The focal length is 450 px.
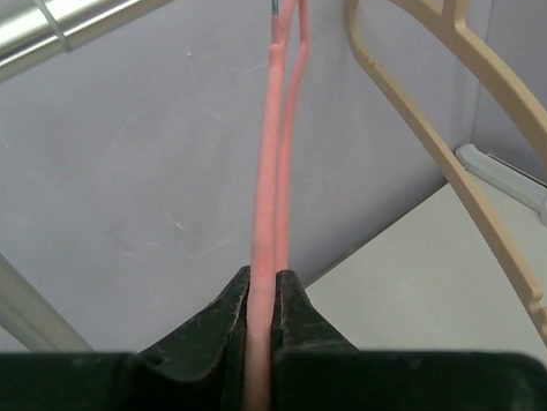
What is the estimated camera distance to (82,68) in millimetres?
355

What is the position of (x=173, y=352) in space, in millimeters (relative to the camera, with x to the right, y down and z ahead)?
(-17, 26, 78)

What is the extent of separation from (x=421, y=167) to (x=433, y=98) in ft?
0.400

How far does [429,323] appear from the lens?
1.876 ft

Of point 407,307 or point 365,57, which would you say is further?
point 407,307

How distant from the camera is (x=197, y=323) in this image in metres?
0.095

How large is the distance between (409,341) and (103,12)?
1.726ft

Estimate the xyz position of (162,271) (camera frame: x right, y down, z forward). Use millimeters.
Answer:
(-126, 76, 516)

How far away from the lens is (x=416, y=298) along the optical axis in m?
0.601

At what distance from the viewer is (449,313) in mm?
576

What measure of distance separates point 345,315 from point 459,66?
38.0cm

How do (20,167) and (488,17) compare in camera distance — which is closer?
(20,167)

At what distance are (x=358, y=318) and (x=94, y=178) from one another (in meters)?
0.376

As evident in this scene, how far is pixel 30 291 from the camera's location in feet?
0.636

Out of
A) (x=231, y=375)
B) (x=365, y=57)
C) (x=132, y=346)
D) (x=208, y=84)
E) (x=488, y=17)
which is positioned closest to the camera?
(x=231, y=375)

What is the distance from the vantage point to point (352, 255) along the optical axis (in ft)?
2.197

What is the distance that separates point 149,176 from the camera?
441mm
